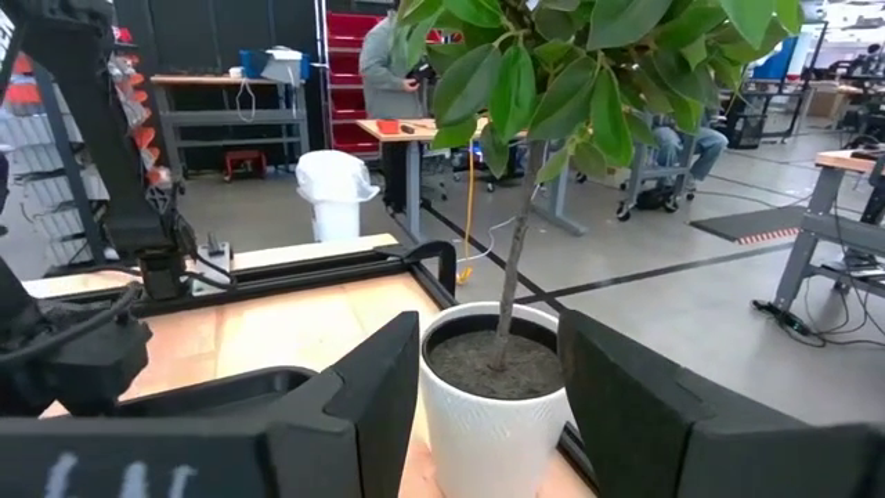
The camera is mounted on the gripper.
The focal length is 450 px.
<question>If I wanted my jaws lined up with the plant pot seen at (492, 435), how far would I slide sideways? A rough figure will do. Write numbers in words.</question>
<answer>right: two centimetres</answer>
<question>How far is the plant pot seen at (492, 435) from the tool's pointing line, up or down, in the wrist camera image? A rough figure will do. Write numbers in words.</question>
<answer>down: seventeen centimetres</answer>
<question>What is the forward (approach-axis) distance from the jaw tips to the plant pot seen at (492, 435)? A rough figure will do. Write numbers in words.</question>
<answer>fourteen centimetres</answer>
